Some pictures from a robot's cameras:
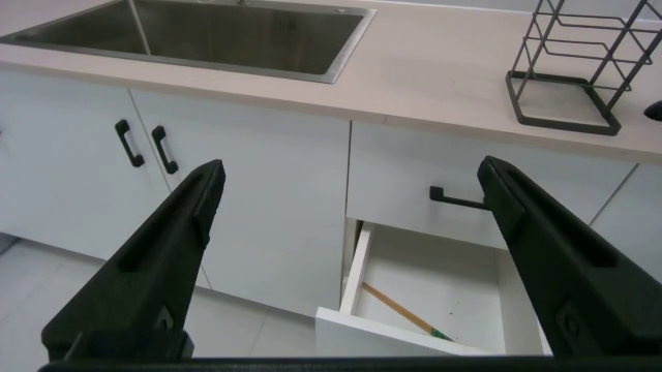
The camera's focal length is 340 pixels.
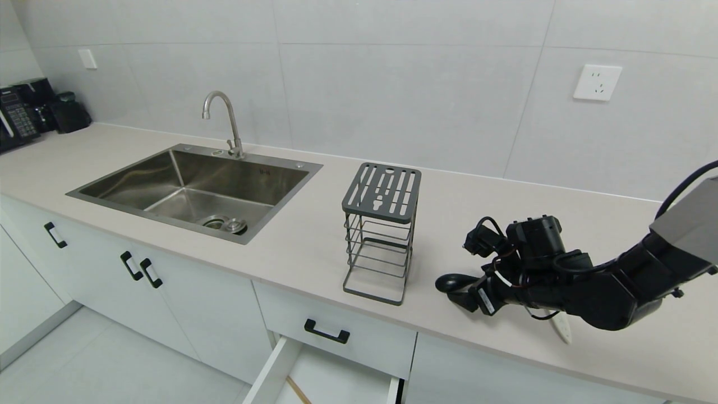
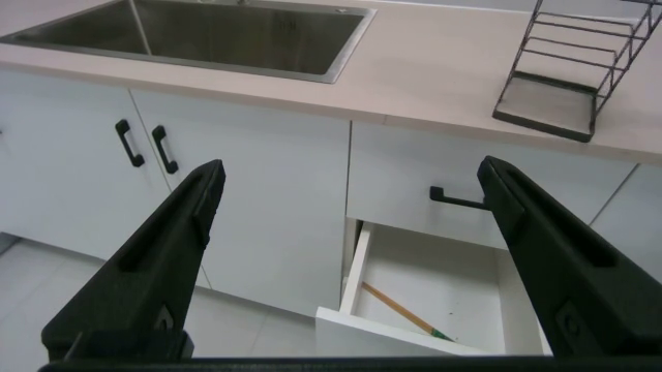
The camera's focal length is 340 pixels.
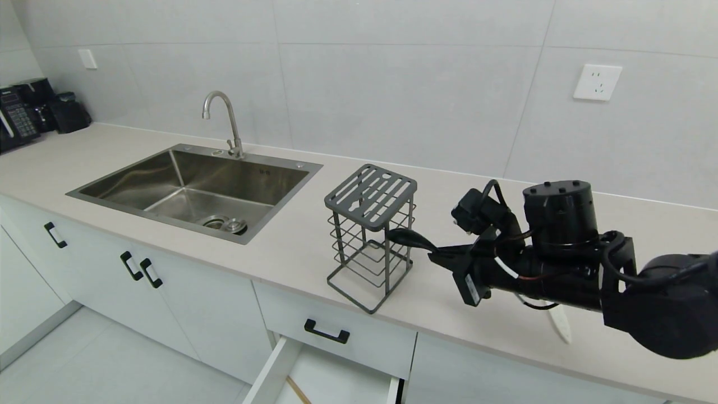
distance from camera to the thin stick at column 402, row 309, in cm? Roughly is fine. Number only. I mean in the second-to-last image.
70
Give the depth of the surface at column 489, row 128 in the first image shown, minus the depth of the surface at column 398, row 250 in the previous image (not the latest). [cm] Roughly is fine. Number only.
-36
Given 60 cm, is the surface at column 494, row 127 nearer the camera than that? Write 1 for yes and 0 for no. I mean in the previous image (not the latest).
1
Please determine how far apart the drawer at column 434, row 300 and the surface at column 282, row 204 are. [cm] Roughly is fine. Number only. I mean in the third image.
38
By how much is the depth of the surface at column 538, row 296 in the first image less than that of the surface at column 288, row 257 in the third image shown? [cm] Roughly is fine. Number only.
68
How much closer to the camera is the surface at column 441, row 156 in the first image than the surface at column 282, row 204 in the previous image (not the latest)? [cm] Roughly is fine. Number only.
15
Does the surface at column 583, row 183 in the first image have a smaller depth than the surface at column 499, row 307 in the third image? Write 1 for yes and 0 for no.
1
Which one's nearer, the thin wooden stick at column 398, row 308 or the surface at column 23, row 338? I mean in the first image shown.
thin wooden stick at column 398, row 308
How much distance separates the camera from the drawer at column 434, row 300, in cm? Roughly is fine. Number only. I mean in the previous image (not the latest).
71
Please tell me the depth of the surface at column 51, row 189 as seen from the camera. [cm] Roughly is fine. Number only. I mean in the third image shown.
86
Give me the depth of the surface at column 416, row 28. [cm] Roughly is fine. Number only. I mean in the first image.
75
